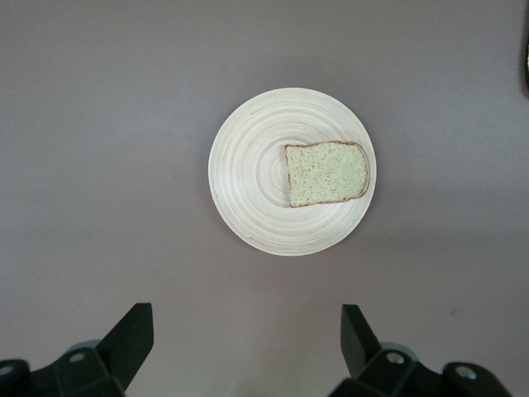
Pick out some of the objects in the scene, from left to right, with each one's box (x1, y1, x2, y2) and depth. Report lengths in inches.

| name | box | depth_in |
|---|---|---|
| round white wooden plate | [208, 88, 376, 256] | 24.1 |
| bread slice | [285, 141, 369, 208] | 22.6 |

